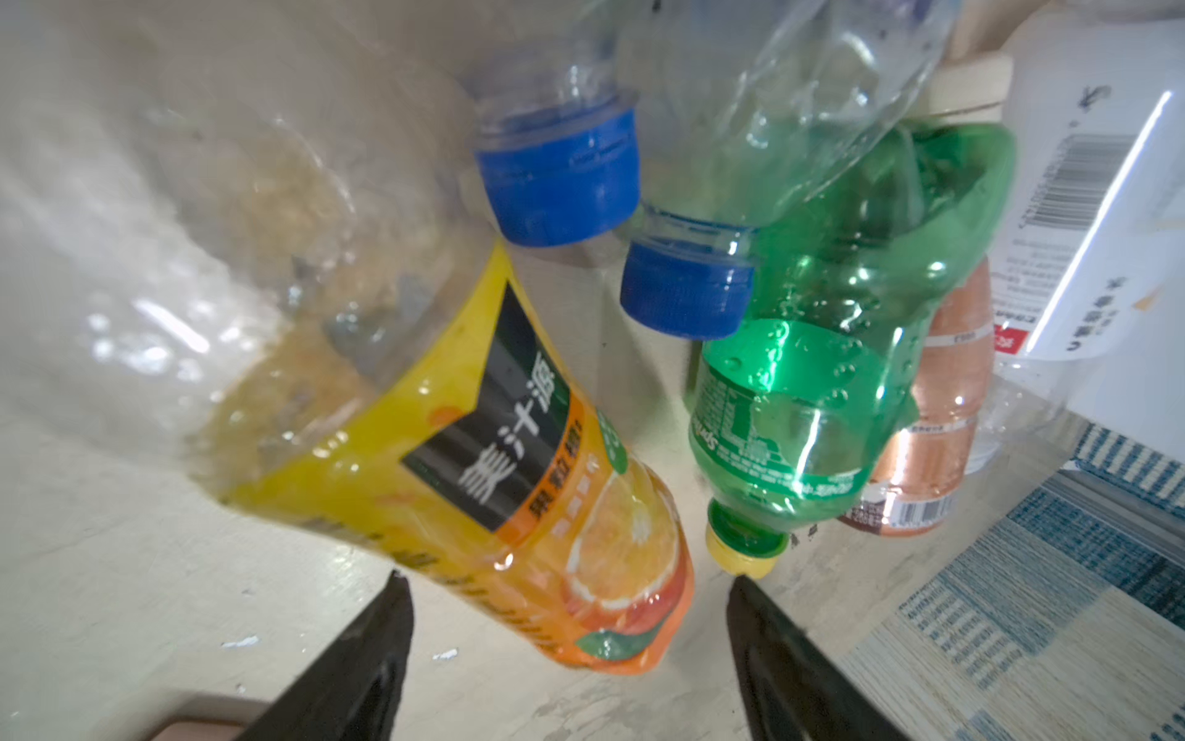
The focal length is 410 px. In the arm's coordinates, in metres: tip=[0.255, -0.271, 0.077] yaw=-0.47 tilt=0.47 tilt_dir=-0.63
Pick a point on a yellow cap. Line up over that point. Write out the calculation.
Yellow cap: at (730, 557)
Where the gripper would land: (569, 584)
Gap right in the image ≈ 0.077 m
Gap up in the image ≈ -0.057 m, ignoring height (the point only appears above the landing spot because of the viewpoint)
Image right, in the arm's axes = (cos(yaw), sin(yaw)) = (cos(-0.47), sin(-0.47)) = (0.892, -0.453)
Image up, in the arm's axes = (-sin(yaw), cos(yaw)) = (0.453, 0.892)
Move = gap right × image right + gap up × image up = 0.077 × (0.892, -0.453) + (-0.057) × (0.453, 0.892) = (0.043, -0.086) m
Target = tip + move = (0.255, -0.271) + (0.043, -0.086) = (0.298, -0.357) m
Length of the move = √(0.043² + (-0.086)²) = 0.096 m
Already lined up (within 0.02 m)? 0.096 ≥ 0.02, so no
